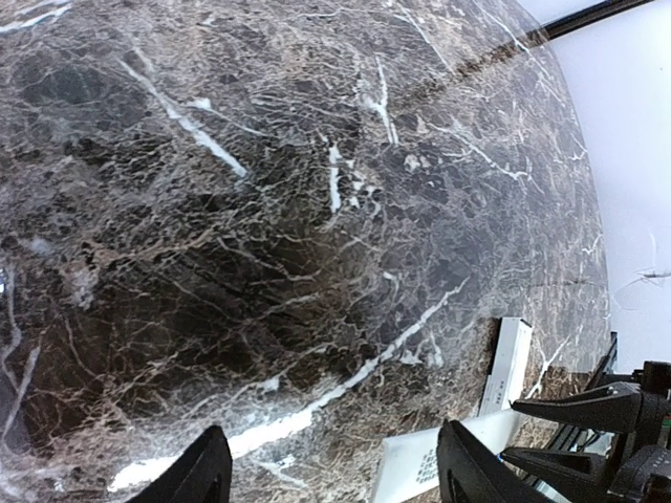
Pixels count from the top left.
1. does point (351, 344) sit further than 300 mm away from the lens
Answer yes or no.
no
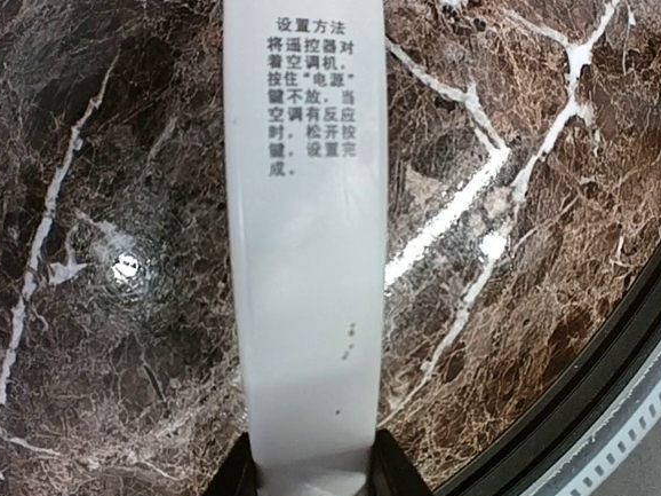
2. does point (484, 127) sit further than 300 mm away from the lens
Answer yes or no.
no
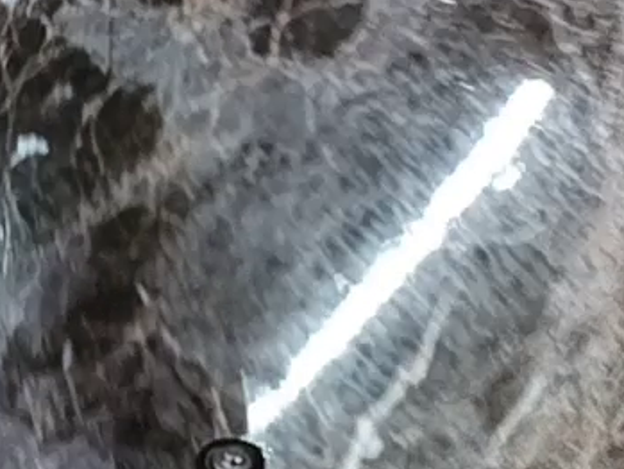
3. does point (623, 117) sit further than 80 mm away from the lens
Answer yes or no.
yes
